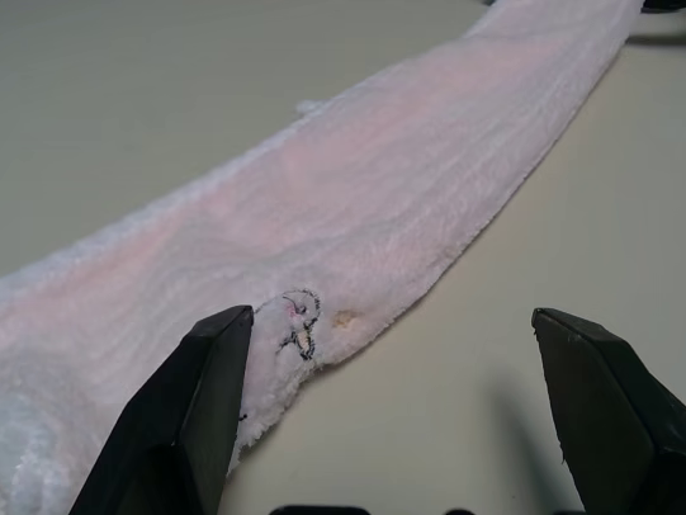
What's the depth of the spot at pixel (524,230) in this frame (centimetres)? 20.5
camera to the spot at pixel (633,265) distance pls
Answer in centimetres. 18.3
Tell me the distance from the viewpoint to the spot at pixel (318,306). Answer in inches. 5.8
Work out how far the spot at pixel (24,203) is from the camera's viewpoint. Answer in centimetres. 25.0
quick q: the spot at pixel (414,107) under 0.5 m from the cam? Yes
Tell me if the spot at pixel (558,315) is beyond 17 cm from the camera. No
